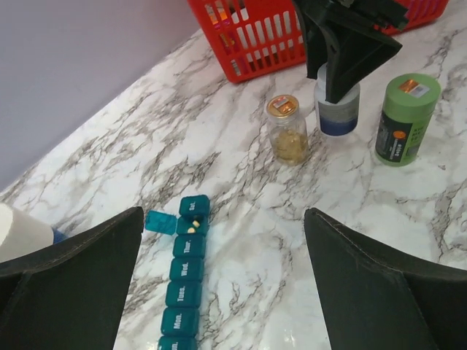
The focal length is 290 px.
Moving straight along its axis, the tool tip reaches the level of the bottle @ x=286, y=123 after 18.9 cm.
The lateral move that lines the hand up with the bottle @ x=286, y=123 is 6.8 cm right.
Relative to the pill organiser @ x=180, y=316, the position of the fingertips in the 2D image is higher.
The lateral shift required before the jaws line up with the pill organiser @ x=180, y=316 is 5.4 cm left.
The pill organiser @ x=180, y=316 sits 31.4 cm from the camera.
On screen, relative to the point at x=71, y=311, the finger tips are higher.
